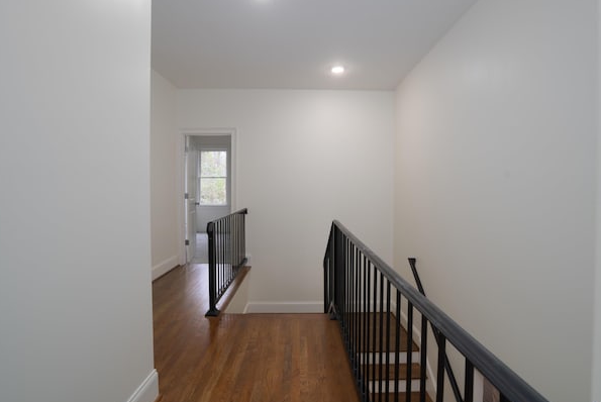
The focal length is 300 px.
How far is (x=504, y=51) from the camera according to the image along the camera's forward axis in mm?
2031

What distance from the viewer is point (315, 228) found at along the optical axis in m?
4.58

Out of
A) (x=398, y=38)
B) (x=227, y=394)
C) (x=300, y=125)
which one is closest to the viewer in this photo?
(x=227, y=394)

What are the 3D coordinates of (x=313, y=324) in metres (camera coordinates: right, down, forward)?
(0.12, 1.13, 2.73)

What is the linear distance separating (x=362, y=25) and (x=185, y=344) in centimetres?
312

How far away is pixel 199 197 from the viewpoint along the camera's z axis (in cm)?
817

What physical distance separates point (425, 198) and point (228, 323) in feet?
8.22

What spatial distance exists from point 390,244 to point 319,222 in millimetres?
1149

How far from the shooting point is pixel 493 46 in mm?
2157

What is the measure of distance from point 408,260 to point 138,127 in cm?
342

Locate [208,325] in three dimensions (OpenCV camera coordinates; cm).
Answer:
(-82, 111, 266)

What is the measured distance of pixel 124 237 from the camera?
4.52 ft

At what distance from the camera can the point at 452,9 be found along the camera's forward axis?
2457 millimetres

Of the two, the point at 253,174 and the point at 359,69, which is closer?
the point at 359,69

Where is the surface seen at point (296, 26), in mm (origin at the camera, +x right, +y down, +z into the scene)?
(-37, -1609, 2714)

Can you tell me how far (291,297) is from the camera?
4.61m

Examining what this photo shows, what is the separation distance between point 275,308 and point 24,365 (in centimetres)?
396

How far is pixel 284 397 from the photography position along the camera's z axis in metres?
1.76

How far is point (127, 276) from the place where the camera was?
1400mm

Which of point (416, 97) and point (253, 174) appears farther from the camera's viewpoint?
point (253, 174)

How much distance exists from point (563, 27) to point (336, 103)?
312 centimetres

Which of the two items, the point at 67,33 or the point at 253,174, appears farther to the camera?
the point at 253,174

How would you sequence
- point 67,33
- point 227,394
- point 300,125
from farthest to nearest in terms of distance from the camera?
point 300,125 > point 227,394 > point 67,33
